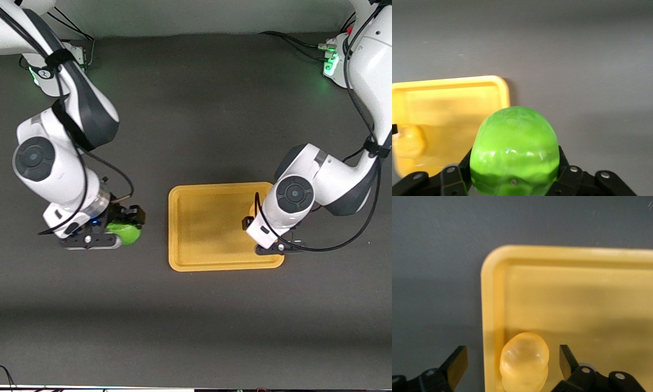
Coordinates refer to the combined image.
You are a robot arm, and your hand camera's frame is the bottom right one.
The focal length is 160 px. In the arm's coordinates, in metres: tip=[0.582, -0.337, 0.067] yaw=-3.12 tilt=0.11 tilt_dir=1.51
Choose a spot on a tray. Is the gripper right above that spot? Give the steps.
Tray: pixel (575, 298)
Where the gripper would land: (515, 338)
Gap right in the image: about 0.084 m
Gap up in the image: about 0.044 m
Image right, in the arm's axes = (cos(yaw), sin(yaw)) = (cos(-3.12), sin(-3.12)) = (-1.000, -0.022)
Image up, in the arm's axes = (-sin(yaw), cos(yaw)) = (0.022, -1.000)
Move = gap right * image right + gap up * image up = 0.084 * (-1.000, -0.022) + 0.044 * (0.022, -1.000) = (-0.083, -0.046) m
Goal = tip + move = (0.582, -0.337) + (-0.083, -0.046) = (0.499, -0.383) m
Distance to move = sqrt((-0.083)^2 + (-0.046)^2) = 0.095 m
Lined up (within 0.02 m)? 0.095 >= 0.02, so no
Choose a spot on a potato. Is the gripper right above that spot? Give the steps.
Potato: pixel (523, 361)
Where the gripper would land: (515, 338)
Gap right in the image: about 0.010 m
Gap up in the image: about -0.021 m
Image right, in the arm's axes = (cos(yaw), sin(yaw)) = (cos(-3.12), sin(-3.12)) = (-1.000, -0.022)
Image up, in the arm's axes = (-sin(yaw), cos(yaw)) = (0.022, -1.000)
Move = gap right * image right + gap up * image up = 0.010 * (-1.000, -0.022) + (-0.021) * (0.022, -1.000) = (-0.010, 0.021) m
Goal = tip + move = (0.582, -0.337) + (-0.010, 0.021) = (0.572, -0.316) m
Distance to move = sqrt((-0.010)^2 + 0.021^2) = 0.023 m
Lined up (within 0.02 m)? 0.023 >= 0.02, so no
